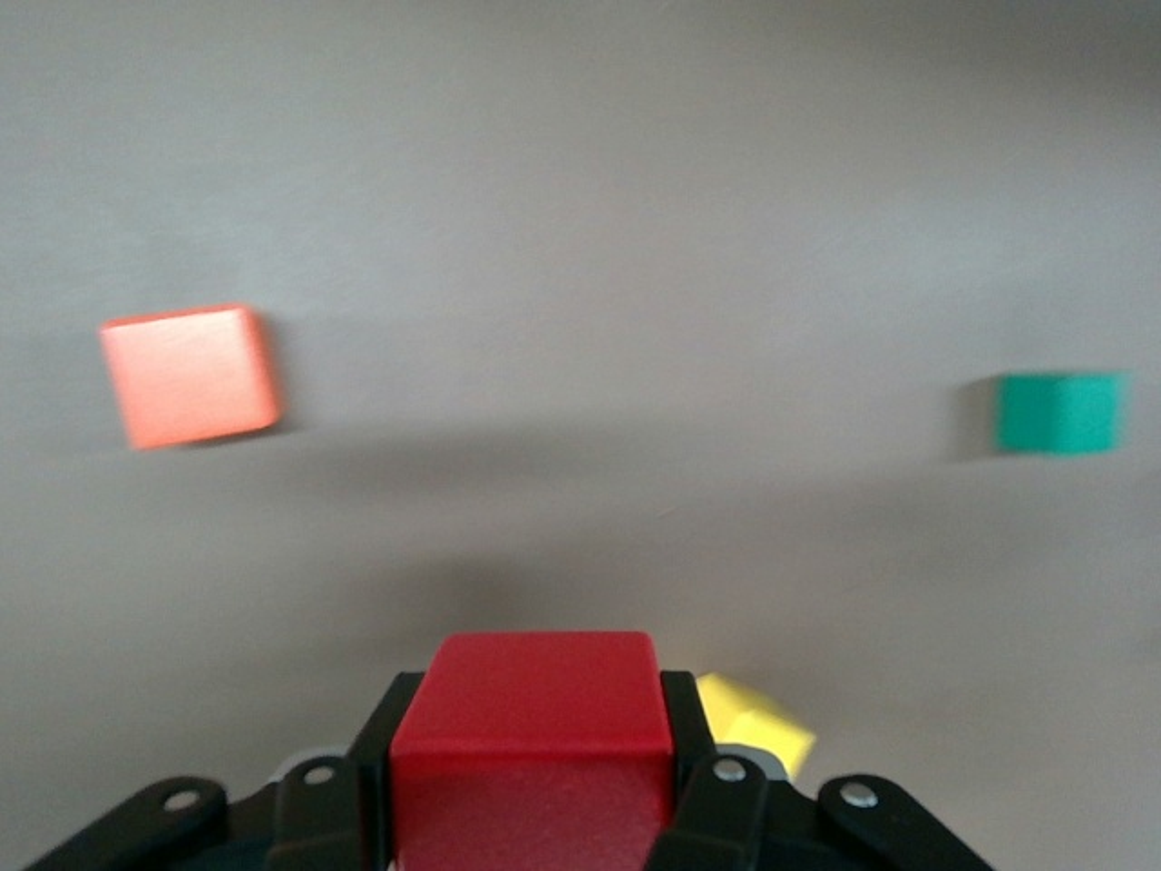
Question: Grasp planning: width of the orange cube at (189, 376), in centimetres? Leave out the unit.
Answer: 7.1

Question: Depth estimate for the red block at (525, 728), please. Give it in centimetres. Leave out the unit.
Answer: 11.7

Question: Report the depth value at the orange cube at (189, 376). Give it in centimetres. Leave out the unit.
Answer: 27.3

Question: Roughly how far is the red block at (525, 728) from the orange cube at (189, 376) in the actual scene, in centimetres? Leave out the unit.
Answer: 22.5

